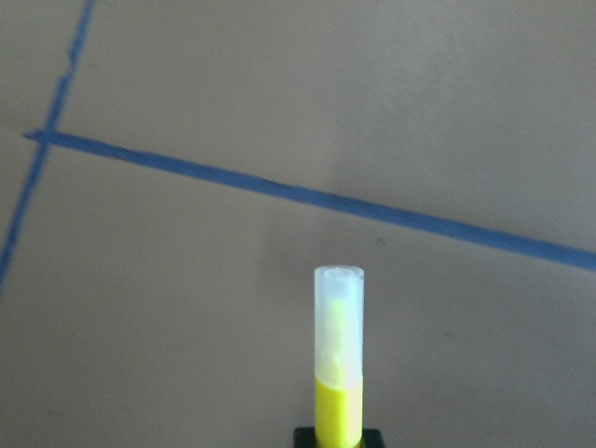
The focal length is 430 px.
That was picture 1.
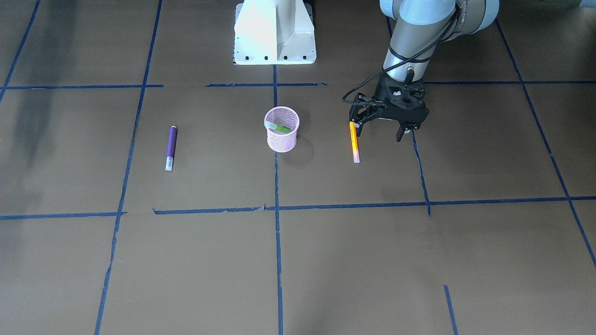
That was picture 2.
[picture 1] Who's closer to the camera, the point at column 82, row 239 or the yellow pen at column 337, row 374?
yellow pen at column 337, row 374
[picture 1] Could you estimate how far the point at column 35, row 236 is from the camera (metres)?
0.297
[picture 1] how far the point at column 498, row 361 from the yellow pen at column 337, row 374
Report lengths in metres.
0.157
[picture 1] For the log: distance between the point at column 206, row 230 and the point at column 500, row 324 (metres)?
0.188
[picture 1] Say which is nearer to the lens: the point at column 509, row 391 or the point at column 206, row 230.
point at column 509, row 391
